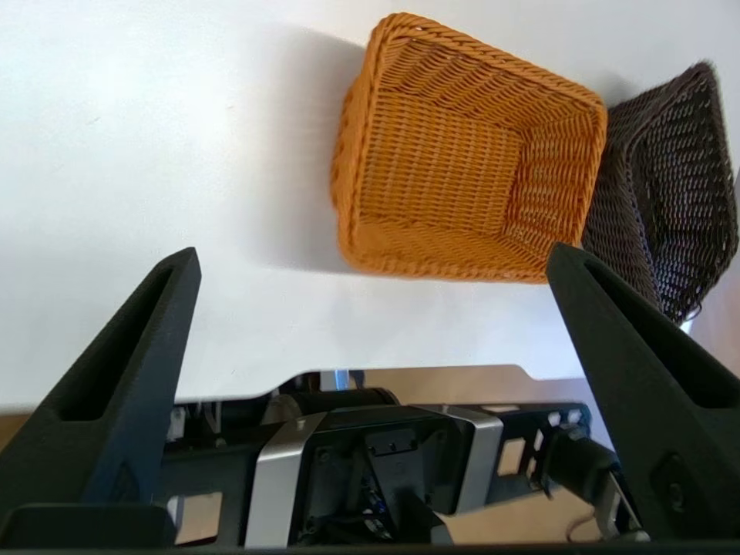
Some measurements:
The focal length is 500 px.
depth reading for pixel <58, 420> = 0.071 m
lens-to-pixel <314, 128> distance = 0.446 m
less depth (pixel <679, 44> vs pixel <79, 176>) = Pixel <79, 176>
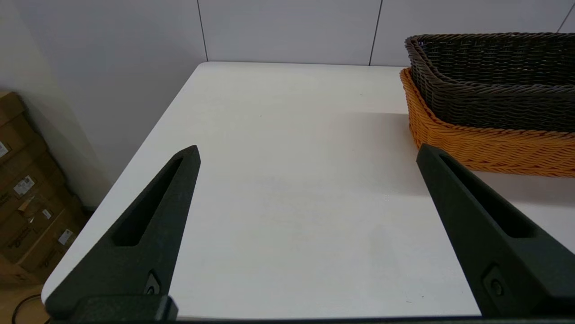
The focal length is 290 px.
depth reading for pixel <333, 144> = 0.467 m
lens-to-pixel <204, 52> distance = 0.693 m
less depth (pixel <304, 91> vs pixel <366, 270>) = Pixel <366, 270>
